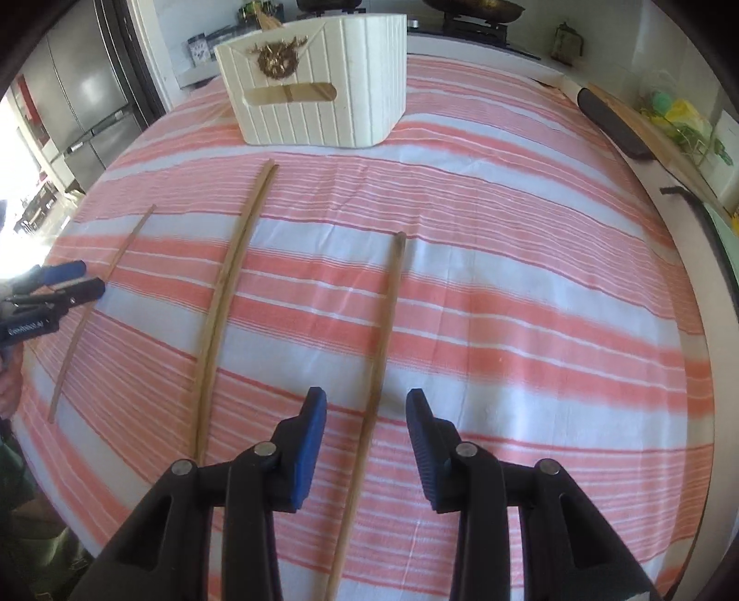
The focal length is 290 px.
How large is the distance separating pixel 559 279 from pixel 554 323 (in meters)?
0.04

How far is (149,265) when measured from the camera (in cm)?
17.7

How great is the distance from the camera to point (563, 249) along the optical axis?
164 mm

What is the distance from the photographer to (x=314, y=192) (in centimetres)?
19.6

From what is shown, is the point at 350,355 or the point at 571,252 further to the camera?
the point at 571,252

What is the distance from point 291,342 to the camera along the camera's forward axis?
5.69 inches

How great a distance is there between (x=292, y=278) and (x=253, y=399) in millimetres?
73

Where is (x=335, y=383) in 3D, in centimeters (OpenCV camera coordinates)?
(-1.4, 3.1, 13.4)

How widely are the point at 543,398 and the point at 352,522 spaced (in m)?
0.11

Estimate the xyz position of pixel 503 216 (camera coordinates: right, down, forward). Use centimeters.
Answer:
(10.0, -7.5, 17.8)

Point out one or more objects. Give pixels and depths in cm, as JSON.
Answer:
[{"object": "chopstick", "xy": [386, 324], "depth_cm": 14.7}, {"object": "box", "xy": [319, 120], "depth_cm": 20.0}]

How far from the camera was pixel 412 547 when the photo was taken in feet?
0.32

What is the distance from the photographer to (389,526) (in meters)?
0.10

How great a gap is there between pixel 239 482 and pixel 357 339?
0.10 meters

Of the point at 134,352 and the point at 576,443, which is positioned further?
the point at 134,352

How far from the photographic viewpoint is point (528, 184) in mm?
194

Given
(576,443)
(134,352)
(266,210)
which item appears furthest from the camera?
(266,210)

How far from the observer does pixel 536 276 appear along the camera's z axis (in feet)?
0.51
